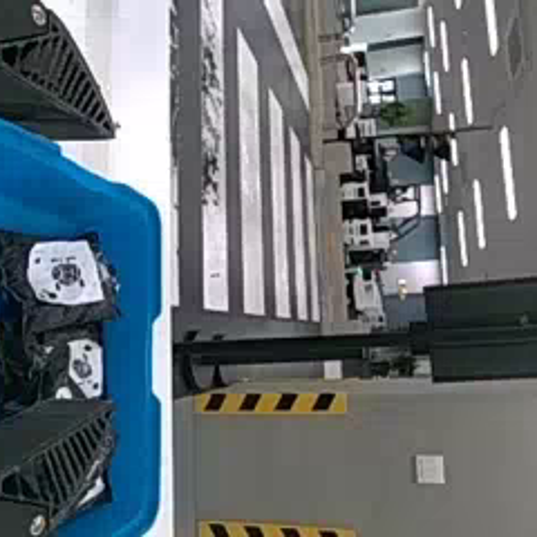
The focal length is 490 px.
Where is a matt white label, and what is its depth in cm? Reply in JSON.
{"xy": [63, 262], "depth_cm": 41.6}
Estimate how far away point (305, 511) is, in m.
2.332
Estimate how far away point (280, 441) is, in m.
2.414
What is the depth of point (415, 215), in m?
9.466
